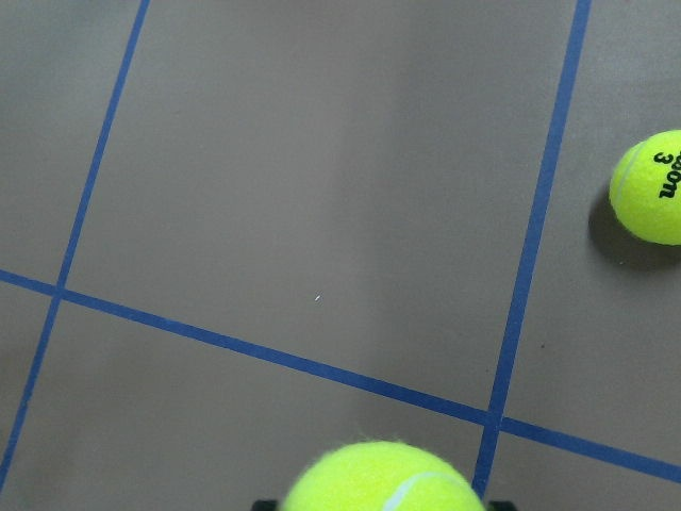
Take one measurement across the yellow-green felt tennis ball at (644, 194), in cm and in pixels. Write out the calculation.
Physical size ~ 6.0 cm
Edge pixels: (644, 141), (644, 240)
Apparent size = 240 - 141 = 99 px
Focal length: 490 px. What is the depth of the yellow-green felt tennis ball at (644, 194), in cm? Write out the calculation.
Distance = focal length * physical size / apparent size = 490 * 6.0 / 99 = 29.7 cm
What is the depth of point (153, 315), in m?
0.425
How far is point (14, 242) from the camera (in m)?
0.482
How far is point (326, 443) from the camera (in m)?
0.366
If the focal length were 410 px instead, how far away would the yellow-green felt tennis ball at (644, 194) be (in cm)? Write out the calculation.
Distance = focal length * physical size / apparent size = 410 * 6.0 / 99 = 24.8 cm
